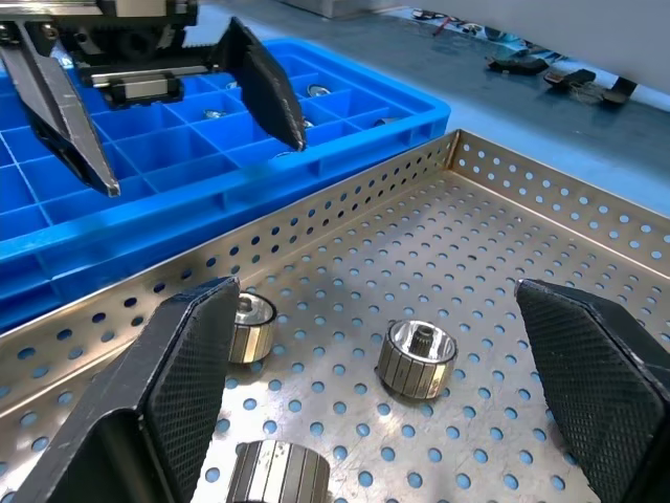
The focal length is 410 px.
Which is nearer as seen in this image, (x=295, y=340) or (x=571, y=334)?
(x=571, y=334)

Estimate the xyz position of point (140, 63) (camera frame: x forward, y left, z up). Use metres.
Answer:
(0.175, 0.080, 0.082)

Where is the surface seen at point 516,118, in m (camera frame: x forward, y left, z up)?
(0.489, -0.227, 0.161)

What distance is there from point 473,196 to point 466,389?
18.6 cm

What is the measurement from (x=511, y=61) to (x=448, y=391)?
0.629 meters

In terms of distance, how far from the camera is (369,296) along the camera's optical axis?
24.8cm

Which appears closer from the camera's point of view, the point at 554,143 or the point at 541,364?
the point at 541,364

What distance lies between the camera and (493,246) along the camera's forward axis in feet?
0.944

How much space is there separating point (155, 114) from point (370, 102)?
196 mm

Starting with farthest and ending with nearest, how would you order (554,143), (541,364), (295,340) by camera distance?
(554,143) > (295,340) > (541,364)

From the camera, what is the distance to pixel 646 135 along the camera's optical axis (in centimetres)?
48.7

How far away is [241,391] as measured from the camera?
193 millimetres

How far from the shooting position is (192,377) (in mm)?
72

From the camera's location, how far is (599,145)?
45.3cm

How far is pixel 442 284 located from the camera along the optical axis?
25.8cm

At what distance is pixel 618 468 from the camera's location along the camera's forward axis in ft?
0.212

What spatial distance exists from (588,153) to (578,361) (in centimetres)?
44.5

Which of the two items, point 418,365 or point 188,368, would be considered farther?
point 418,365

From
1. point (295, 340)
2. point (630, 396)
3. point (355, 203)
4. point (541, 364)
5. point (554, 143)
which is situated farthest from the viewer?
point (554, 143)

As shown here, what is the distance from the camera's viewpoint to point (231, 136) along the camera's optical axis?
1.106ft

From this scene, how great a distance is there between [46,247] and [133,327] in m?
0.056

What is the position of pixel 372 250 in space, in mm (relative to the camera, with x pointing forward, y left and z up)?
(280, -30, 1)

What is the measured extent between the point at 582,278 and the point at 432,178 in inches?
5.59
